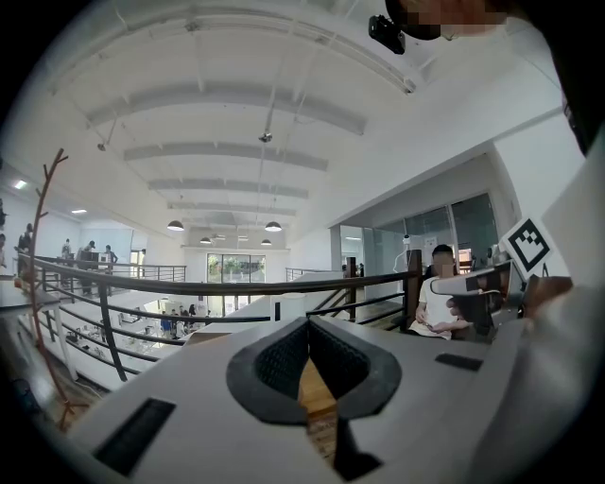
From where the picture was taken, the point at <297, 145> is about 302.3 cm away.
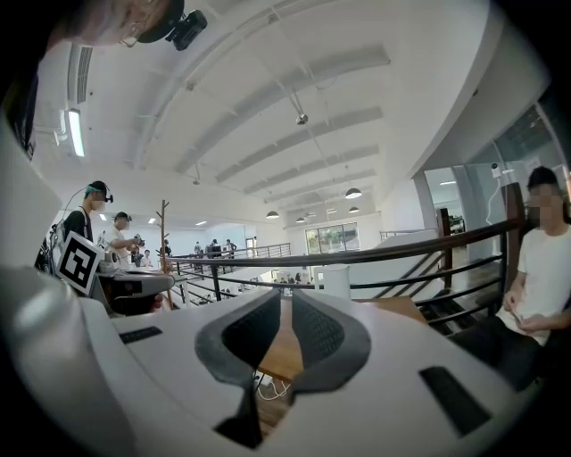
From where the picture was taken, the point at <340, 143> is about 358.0 cm away.
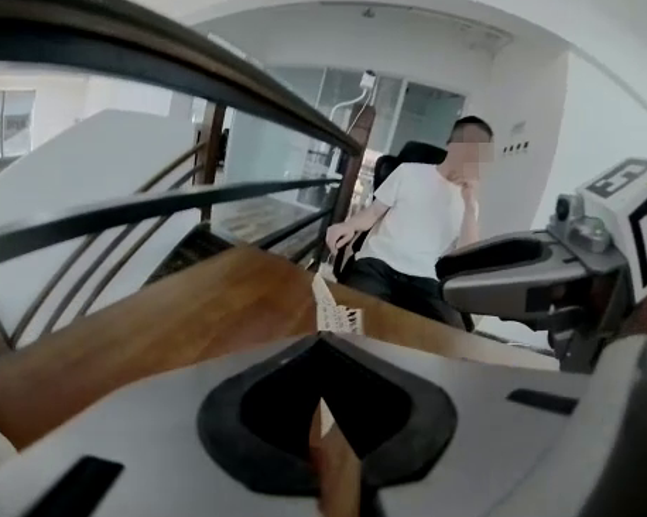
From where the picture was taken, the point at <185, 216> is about 192.6 cm away.
